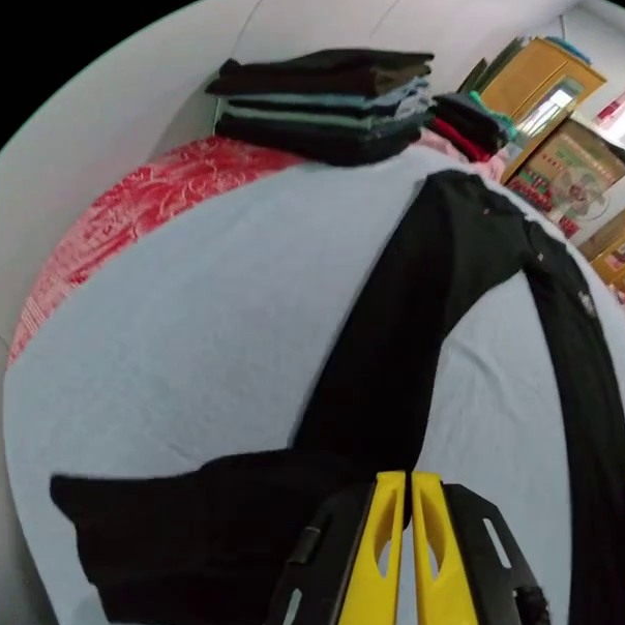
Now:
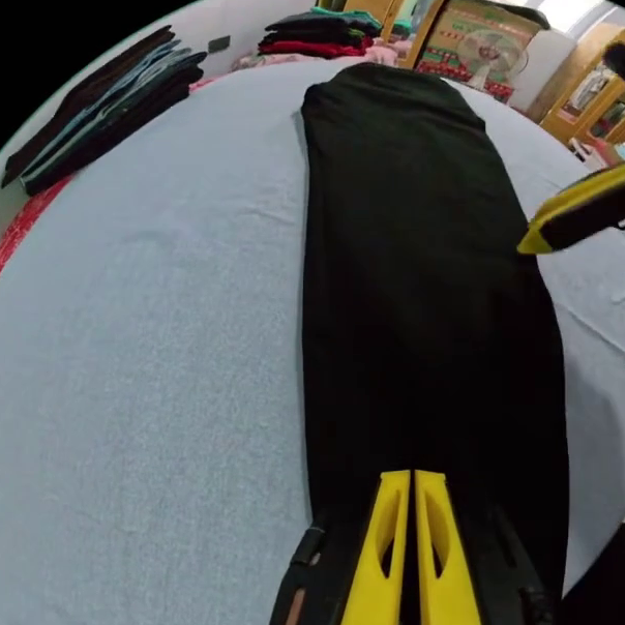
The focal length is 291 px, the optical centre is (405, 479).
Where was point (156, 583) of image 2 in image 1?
out of view
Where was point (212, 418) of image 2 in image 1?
[534, 551]
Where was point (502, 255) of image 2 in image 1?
[623, 470]
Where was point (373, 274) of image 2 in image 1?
[587, 480]
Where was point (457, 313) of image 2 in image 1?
[610, 510]
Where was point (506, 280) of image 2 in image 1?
[623, 489]
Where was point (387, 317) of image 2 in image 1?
[592, 510]
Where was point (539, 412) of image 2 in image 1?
out of view
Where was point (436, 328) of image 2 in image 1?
[604, 519]
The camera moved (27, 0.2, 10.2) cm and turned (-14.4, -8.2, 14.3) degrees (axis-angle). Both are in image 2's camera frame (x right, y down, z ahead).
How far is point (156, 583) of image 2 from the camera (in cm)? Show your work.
Same point in image 1: out of view, so can't triangulate
Depth ≈ 12.4 cm
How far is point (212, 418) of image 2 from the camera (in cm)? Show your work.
Same point in image 1: (534, 551)
Lens distortion: too large to triangulate
Depth ≈ 13.9 cm
